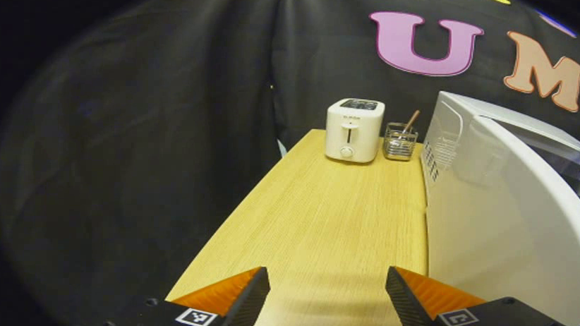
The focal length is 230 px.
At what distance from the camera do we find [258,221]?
1.204 ft

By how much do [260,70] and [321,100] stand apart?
8.47 inches

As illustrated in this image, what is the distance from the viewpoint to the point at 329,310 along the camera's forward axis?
214 millimetres

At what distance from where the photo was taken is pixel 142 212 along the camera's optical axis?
394 millimetres

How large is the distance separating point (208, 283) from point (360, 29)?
737 mm

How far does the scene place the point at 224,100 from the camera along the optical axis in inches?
21.27

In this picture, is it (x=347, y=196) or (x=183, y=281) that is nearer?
(x=183, y=281)

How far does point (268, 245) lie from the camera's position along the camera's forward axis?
31.9cm

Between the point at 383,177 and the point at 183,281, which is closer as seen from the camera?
the point at 183,281

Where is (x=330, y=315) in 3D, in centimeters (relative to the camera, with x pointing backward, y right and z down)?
(-20.7, 4.1, 20.5)

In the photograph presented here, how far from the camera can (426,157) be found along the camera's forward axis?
454mm

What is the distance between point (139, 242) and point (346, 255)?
16.90 inches

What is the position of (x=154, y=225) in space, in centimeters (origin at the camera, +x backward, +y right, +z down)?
(-42.1, -31.1, 14.1)

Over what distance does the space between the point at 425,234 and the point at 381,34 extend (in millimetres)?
588

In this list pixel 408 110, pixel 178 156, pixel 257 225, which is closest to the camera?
pixel 257 225

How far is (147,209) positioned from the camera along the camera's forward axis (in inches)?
15.94

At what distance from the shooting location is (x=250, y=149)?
69.0cm

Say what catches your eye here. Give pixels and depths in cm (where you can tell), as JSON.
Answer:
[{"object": "small clear cup", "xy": [400, 142]}, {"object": "table", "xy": [315, 215], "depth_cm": 37.3}, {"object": "toaster", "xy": [355, 130], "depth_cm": 46.4}]
